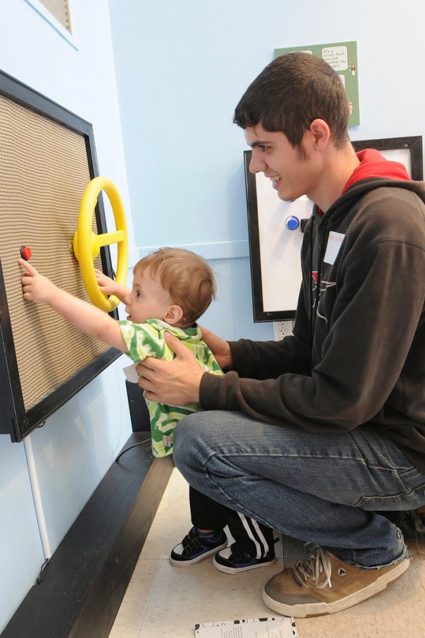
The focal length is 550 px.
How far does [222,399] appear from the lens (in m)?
1.19

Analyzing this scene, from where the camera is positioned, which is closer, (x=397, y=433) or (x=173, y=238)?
(x=397, y=433)

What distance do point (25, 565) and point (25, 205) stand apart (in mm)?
763

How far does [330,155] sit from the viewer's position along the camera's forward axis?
1182 millimetres

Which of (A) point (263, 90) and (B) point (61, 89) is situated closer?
(A) point (263, 90)

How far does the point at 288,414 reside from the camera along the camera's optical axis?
3.68ft

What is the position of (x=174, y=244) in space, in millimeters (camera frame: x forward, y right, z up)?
(2400, -167, 329)

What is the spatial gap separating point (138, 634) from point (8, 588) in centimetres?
31

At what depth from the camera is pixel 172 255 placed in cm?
131

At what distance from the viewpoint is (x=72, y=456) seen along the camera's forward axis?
4.76ft

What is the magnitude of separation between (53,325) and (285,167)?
626 millimetres

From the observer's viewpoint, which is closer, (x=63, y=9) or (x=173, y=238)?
(x=63, y=9)

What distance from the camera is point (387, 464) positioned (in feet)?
3.71

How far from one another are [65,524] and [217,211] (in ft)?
4.72

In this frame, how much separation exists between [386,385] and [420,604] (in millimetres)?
546

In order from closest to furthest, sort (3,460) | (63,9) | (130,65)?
1. (3,460)
2. (63,9)
3. (130,65)

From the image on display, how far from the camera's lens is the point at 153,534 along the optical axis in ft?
5.15

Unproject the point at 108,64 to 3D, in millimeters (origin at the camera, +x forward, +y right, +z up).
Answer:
(2162, -411, 1008)

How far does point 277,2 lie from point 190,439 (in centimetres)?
184

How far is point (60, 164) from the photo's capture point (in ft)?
4.38

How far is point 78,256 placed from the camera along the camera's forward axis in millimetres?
1347

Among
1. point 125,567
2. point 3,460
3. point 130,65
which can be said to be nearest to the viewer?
point 3,460

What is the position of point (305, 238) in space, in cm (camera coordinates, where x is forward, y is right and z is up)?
(146, 25, 22)
